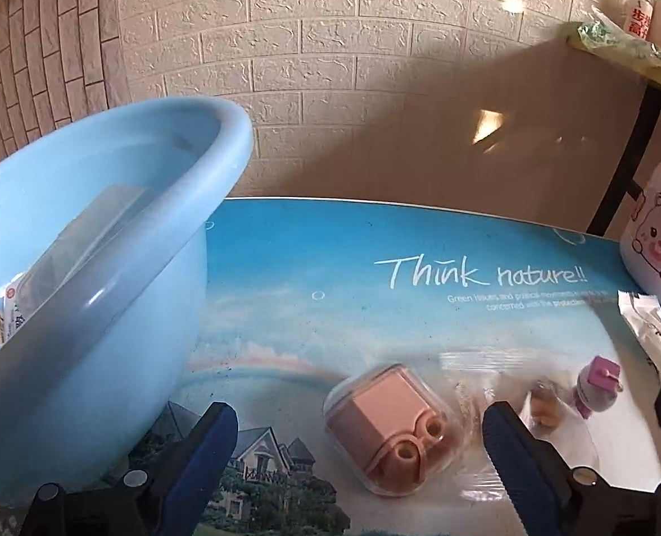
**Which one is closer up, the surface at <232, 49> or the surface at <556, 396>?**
Weighing the surface at <232, 49> against the surface at <556, 396> for camera distance, the nearer is the surface at <556, 396>.

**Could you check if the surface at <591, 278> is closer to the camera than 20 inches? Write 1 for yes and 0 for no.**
1

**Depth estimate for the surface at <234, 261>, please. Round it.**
From where the picture was taken, the surface at <234, 261> is about 8 inches away.

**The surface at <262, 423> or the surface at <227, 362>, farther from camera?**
Of the pair the surface at <262, 423> and the surface at <227, 362>, the one farther out is the surface at <227, 362>.

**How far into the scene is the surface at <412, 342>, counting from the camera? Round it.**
The photo places the surface at <412, 342> at a depth of 6 inches.

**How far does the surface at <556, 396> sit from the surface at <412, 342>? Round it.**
Measured point to point, the surface at <412, 342> and the surface at <556, 396> are 3 inches apart.

